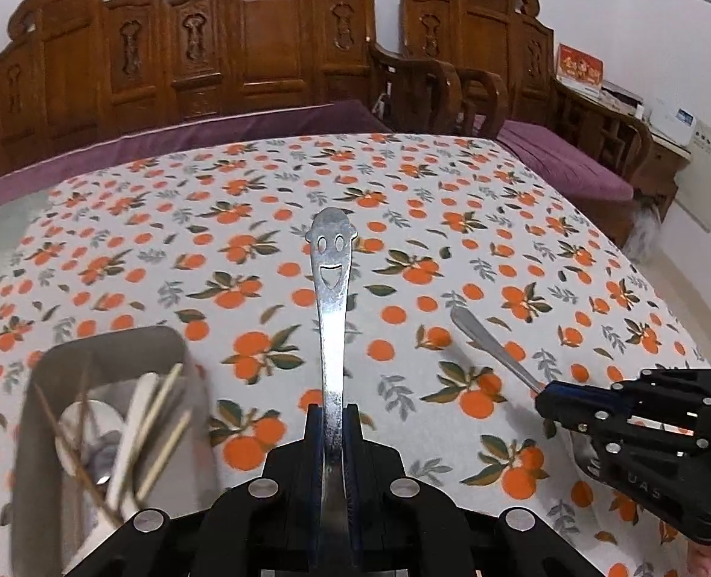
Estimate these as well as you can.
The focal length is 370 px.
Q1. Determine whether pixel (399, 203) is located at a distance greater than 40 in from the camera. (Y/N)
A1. N

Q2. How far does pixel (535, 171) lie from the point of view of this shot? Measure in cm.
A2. Looks like 86.9 cm.

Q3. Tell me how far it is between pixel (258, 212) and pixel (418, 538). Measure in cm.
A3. Roughly 40.3 cm.

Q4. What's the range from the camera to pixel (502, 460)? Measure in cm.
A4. It's roughly 22.0 cm from the lens.

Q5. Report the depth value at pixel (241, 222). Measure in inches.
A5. I'd estimate 15.8 in.

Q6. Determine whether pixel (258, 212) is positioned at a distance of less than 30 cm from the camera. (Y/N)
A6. N

